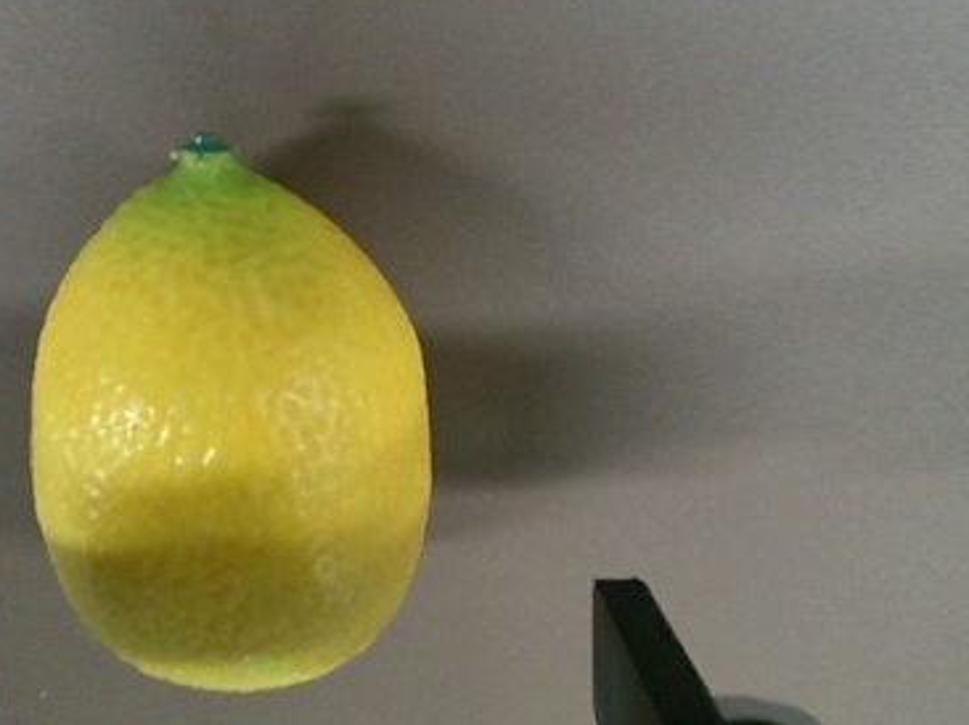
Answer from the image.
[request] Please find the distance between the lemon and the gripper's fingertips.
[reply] Measured from the fingertips, the lemon is 4.6 centimeters away.
